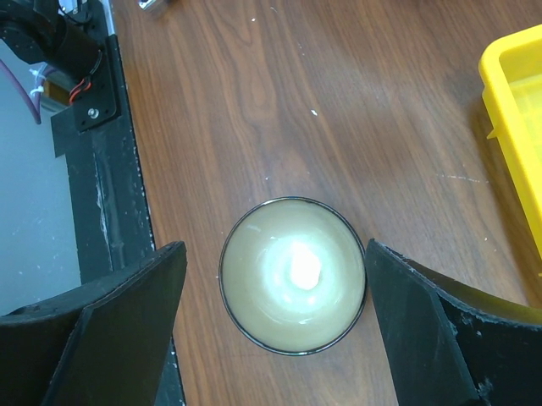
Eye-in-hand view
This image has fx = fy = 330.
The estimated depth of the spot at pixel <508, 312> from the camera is 2.7in.
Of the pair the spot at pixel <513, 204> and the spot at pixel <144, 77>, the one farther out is the spot at pixel <144, 77>.
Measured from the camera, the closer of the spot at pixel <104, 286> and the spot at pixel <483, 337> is the spot at pixel <483, 337>.
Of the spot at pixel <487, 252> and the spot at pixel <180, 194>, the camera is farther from the spot at pixel <180, 194>.
